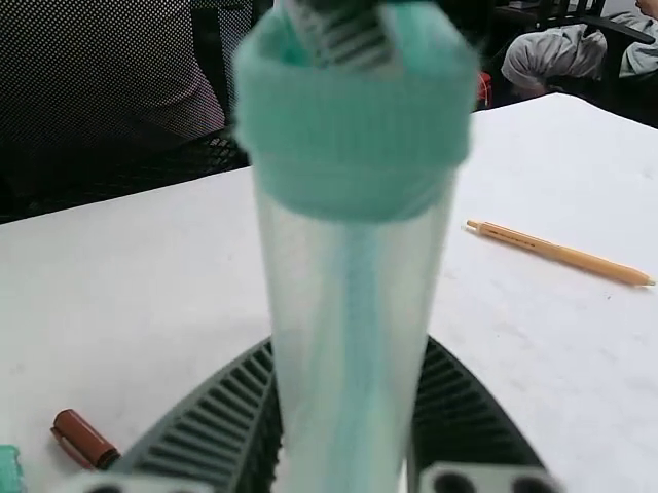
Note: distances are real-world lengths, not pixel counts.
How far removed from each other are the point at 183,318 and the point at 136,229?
0.121 meters

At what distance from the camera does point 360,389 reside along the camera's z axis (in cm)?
10.2

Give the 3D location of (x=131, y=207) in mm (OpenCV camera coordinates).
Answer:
(-176, -35, 413)

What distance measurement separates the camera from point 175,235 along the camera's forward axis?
38.1cm

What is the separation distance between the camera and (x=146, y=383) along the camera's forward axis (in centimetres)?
26.5

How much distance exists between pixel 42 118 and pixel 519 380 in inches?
23.92

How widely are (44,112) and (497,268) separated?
0.557 m

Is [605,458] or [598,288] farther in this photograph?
[598,288]

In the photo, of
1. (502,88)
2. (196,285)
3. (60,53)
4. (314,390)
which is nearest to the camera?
(314,390)

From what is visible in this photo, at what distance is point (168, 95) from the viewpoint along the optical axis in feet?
2.067

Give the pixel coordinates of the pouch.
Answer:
(350, 298)

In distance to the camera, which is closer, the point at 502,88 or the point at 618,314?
the point at 618,314

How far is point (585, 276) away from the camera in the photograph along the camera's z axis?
349mm

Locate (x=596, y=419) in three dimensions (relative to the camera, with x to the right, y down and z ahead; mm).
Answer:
(147, 94, 255)

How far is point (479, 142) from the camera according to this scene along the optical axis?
1.785 feet

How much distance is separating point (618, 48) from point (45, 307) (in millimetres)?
1907

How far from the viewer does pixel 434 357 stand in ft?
0.384

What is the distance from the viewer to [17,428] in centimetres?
24.3
